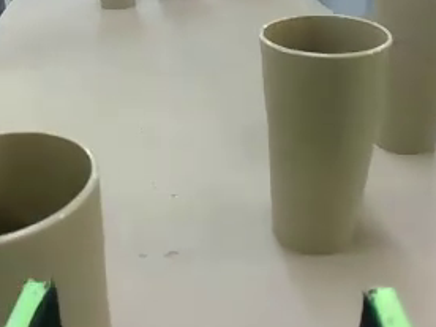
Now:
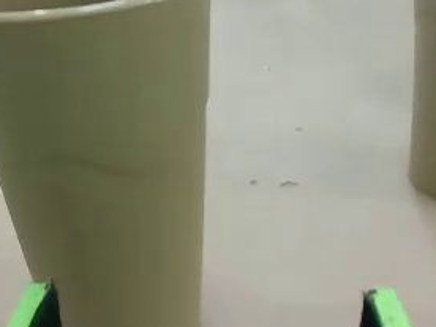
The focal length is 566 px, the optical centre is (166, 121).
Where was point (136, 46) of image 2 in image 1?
[53, 252]
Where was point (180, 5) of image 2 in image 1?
[81, 213]
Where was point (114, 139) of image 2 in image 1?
hidden
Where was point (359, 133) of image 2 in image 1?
[228, 193]
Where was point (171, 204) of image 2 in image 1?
out of view
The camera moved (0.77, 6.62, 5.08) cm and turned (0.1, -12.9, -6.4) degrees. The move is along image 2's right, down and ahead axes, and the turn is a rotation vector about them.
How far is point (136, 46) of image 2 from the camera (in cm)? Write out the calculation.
Match in image 1: (53, 252)
Lens distortion: small
Without the rotation = (53, 252) rotated by (-0.1, 12.9, 6.4) degrees = (168, 244)
Shift in y = 244 - 46 = 198 px
Pixels from centre = 244 - 121 = 123 px
Depth = (focal length * move down - pixels from centre * move ahead) / shift = (566 * 6.62 - 123 * 5.08) / 198 = (3746.92 - 624.84) / 198 = 3122.08 / 198 = 15.8 cm
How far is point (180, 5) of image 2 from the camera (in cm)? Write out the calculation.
Match in image 1: (81, 213)
Lens distortion: small
Without the rotation = (81, 213) rotated by (-0.1, 12.9, 6.4) degrees = (199, 210)
Shift in y = 210 - 5 = 205 px
Pixels from centre = 210 - 121 = 89 px
Depth = (focal length * move down - pixels from centre * move ahead) / shift = (566 * 6.62 - 89 * 5.08) / 205 = (3746.92 - 452.12) / 205 = 3294.8 / 205 = 16.1 cm
